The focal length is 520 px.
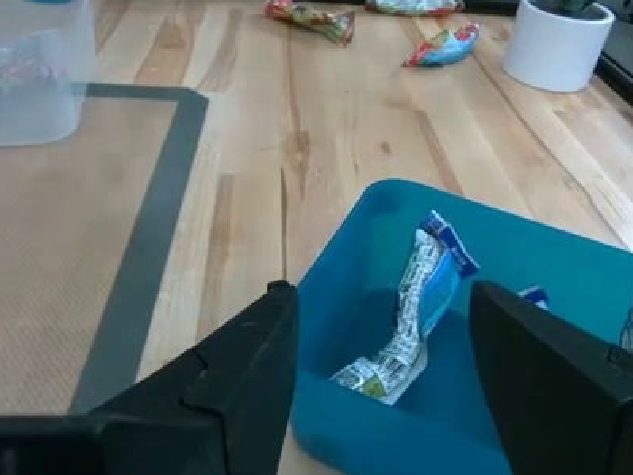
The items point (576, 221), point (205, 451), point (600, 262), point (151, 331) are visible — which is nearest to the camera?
point (205, 451)

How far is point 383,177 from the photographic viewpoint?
38.0 cm

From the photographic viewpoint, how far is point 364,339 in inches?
10.45

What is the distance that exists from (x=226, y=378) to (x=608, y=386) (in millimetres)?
48

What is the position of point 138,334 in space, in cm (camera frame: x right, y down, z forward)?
(-8.7, 4.7, 26.1)

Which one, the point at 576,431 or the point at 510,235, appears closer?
the point at 576,431

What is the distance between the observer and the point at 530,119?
1.536 ft

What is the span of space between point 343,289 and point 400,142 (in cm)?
20.2

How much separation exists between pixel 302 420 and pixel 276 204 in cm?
17.2

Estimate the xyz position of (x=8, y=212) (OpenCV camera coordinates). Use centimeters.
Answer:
(-18.6, -1.6, 32.2)

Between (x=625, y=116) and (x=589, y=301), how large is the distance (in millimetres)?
338

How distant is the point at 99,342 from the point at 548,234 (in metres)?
0.219

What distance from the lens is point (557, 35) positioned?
1.597ft

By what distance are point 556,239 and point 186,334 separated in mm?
184

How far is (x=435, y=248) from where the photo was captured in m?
0.246

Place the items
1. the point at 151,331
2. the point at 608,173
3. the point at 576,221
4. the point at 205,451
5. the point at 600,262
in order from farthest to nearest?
the point at 608,173 → the point at 576,221 → the point at 151,331 → the point at 600,262 → the point at 205,451

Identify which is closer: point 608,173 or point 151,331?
point 151,331

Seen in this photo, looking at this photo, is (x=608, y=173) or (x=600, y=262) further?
(x=608, y=173)

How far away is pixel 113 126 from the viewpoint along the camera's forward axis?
0.406 meters

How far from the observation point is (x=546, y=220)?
354 millimetres

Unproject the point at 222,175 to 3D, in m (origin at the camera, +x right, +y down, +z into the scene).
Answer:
(-0.065, -0.044, 0.367)

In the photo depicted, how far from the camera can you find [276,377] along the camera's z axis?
84mm

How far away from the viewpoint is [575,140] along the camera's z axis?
0.445m
